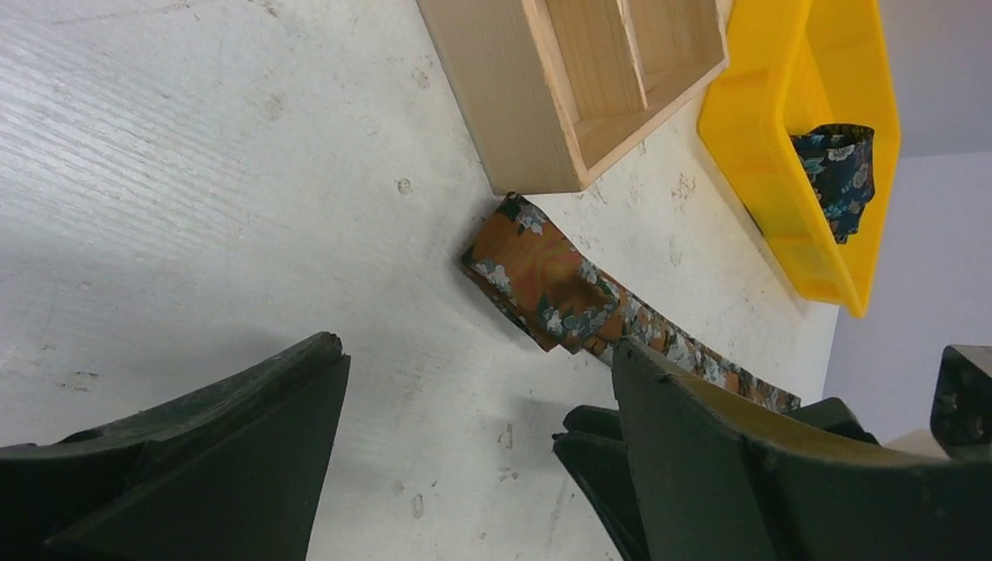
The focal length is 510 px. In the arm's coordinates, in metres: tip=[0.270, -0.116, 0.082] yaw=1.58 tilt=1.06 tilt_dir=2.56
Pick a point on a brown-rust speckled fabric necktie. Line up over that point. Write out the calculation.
Brown-rust speckled fabric necktie: at (566, 303)
Spot straight below the gripper: (352, 318)
Offset right in the image ≈ 0.088 m
Offset up in the image ≈ 0.002 m
Image right, in the arm's axes = (cos(yaw), sin(yaw)) = (cos(1.58), sin(1.58)) = (-0.009, 1.000)
Image up, in the arm's axes = (-sin(yaw), cos(yaw)) = (-1.000, -0.009)
Move = offset right × image right + offset up × image up = 0.088 × (-0.009, 1.000) + 0.002 × (-1.000, -0.009) = (-0.003, 0.088) m
New position = tip + move = (0.270, -0.116) + (-0.003, 0.088) = (0.267, -0.028) m
Length of the move = √((-0.003)² + 0.088²) = 0.088 m
Lined up to begin with (within 0.02 m)? 0.088 ≥ 0.02, so no
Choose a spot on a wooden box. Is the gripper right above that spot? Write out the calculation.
Wooden box: at (573, 70)
Spot straight below the gripper: (352, 318)
Offset right in the image ≈ 0.124 m
Offset up in the image ≈ 0.123 m
Image right, in the arm's axes = (cos(yaw), sin(yaw)) = (cos(1.58), sin(1.58)) = (-0.009, 1.000)
Image up, in the arm's axes = (-sin(yaw), cos(yaw)) = (-1.000, -0.009)
Move = offset right × image right + offset up × image up = 0.124 × (-0.009, 1.000) + 0.123 × (-1.000, -0.009) = (-0.124, 0.123) m
New position = tip + move = (0.270, -0.116) + (-0.124, 0.123) = (0.146, 0.007) m
Length of the move = √((-0.124)² + 0.123²) = 0.175 m
Lined up (within 0.02 m)? 0.175 ≥ 0.02, so no
